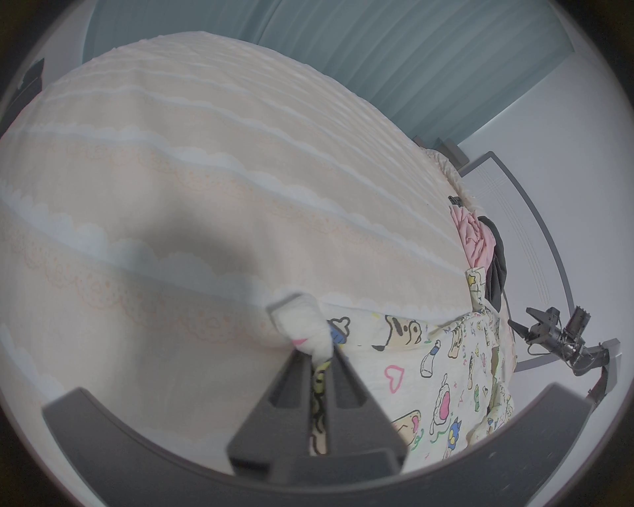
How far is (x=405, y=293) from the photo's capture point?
0.146 m

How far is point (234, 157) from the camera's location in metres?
0.109

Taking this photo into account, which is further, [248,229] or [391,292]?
[391,292]

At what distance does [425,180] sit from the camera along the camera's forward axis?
1.430 feet

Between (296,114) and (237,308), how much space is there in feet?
0.794

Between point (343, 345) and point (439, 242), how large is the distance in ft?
0.897

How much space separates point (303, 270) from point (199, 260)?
0.056 meters

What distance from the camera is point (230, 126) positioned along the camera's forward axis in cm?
12.1

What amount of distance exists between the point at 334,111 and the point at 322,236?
1.067ft

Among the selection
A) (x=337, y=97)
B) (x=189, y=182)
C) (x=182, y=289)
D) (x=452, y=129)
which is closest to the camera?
(x=182, y=289)

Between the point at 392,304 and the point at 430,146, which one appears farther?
the point at 430,146

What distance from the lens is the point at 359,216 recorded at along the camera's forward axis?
6.15 inches

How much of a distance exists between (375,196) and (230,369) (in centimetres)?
20.8

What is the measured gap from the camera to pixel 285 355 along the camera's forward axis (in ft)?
0.244

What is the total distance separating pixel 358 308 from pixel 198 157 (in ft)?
0.489

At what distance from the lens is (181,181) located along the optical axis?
81 mm

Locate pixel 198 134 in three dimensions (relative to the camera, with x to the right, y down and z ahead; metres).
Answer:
(-0.091, -0.092, 0.100)

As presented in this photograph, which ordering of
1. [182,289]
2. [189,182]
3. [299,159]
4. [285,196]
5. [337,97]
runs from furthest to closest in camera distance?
[337,97], [299,159], [285,196], [189,182], [182,289]

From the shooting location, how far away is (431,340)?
131mm

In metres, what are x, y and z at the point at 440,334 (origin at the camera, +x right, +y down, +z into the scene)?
(0.126, 0.082, 0.141)

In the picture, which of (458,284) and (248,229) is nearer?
(248,229)

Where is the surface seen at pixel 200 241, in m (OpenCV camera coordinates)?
(-0.057, -0.006, 0.076)

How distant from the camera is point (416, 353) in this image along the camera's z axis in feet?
0.378
